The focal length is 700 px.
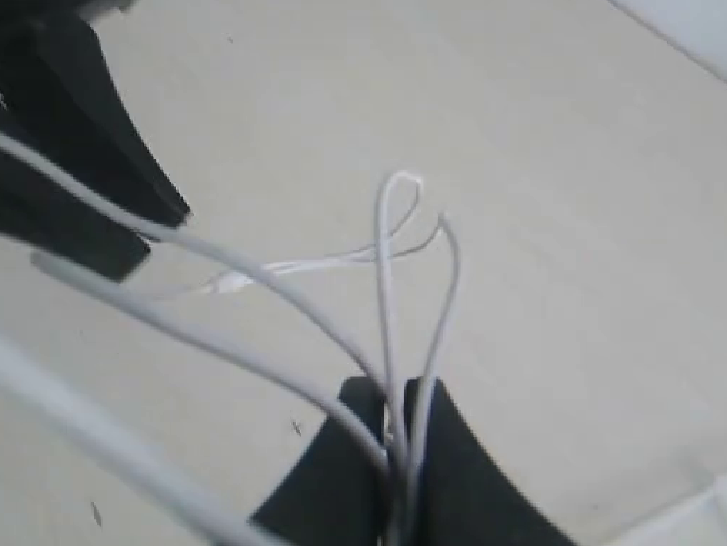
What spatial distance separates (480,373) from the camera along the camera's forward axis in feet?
1.35

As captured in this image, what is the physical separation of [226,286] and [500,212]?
0.595ft

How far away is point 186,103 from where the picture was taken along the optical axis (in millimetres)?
488

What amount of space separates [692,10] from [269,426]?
0.40m

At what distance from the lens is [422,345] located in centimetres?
41.9

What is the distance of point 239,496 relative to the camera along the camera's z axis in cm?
38.2

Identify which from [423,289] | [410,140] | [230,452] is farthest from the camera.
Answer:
[410,140]

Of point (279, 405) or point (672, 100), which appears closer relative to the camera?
point (279, 405)

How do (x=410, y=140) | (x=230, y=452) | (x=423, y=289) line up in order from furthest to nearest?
(x=410, y=140) > (x=423, y=289) > (x=230, y=452)

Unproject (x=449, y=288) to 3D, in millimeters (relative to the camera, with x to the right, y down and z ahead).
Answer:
(53, 9, 433)

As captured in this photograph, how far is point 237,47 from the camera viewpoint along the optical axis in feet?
1.68

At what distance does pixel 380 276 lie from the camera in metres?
0.43

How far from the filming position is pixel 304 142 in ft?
1.57

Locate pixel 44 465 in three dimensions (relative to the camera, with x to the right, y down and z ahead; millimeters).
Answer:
(-166, 100, 386)

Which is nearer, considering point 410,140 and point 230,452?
point 230,452

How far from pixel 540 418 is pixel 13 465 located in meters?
0.28

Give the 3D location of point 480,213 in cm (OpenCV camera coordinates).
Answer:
(7.7, -3.9, 45.7)

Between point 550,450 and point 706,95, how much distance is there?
11.55 inches

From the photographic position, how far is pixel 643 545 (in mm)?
377

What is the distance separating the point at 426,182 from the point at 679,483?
233 mm

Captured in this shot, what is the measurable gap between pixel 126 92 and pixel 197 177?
0.09m

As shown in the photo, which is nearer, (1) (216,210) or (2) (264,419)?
(2) (264,419)

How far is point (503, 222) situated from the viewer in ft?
1.49
